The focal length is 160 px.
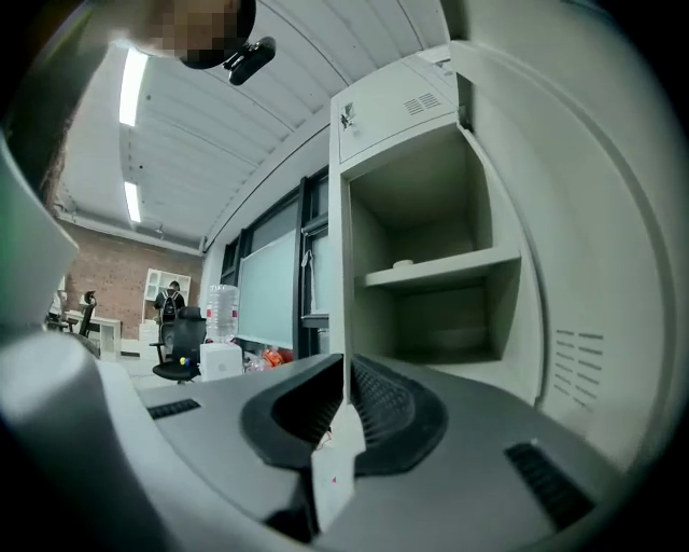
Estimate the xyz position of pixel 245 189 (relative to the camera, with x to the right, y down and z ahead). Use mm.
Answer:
(-1365, -1185, 1912)

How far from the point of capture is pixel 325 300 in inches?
50.62

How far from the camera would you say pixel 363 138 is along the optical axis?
291 mm

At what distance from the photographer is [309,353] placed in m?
1.306

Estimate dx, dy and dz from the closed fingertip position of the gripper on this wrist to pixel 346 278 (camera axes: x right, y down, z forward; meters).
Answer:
(0.010, -0.046, 0.153)

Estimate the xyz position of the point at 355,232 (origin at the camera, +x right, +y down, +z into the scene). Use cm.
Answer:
(2.7, -9.8, 37.2)

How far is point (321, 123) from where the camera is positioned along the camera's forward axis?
1.192 metres

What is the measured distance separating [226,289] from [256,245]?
1428 mm

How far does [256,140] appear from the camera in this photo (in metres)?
1.392

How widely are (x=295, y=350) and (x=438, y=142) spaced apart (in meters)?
1.457

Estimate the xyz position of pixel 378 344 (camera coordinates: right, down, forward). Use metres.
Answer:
(0.086, 0.176, 0.386)

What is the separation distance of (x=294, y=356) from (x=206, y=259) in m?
3.508

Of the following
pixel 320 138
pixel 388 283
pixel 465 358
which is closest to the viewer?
pixel 388 283

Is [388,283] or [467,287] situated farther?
[467,287]

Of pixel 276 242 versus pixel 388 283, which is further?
pixel 276 242

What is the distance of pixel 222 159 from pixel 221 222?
1356 mm

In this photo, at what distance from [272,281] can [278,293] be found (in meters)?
0.198

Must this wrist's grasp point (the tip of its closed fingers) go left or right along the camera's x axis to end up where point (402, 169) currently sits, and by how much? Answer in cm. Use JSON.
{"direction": "right", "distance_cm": 13.4}

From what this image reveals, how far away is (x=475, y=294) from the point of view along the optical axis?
44.9cm

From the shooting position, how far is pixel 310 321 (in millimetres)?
1267

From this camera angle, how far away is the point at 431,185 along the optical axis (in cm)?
35.9

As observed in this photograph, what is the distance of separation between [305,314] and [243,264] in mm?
1815

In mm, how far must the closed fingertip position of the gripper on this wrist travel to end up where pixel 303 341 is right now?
1324

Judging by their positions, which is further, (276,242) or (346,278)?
(276,242)

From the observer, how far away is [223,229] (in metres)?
2.521

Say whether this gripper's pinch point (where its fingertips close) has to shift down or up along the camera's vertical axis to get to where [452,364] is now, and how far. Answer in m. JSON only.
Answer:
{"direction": "down", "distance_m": 0.168}

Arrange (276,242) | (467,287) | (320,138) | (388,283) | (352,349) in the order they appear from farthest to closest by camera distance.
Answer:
(276,242) > (320,138) > (467,287) > (388,283) > (352,349)
